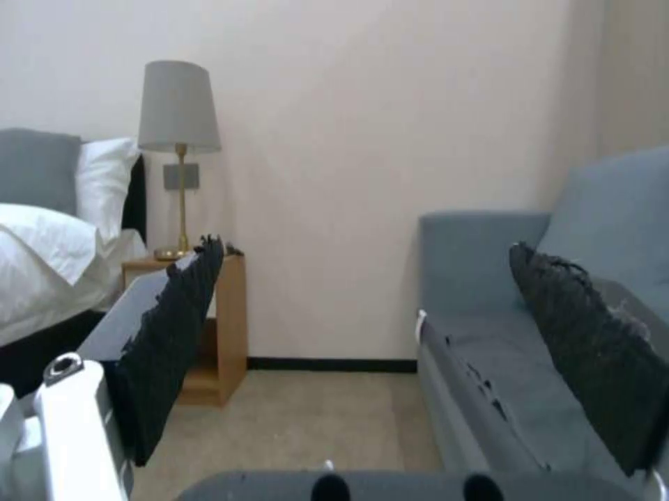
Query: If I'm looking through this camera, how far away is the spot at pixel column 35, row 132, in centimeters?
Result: 134.8
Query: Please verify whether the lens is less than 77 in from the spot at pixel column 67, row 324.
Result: yes
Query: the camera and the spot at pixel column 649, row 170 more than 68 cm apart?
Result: yes
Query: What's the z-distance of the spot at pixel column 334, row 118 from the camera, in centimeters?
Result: 155.0
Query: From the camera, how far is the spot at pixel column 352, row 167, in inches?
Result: 61.6
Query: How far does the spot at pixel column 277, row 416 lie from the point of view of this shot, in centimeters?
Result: 127.3
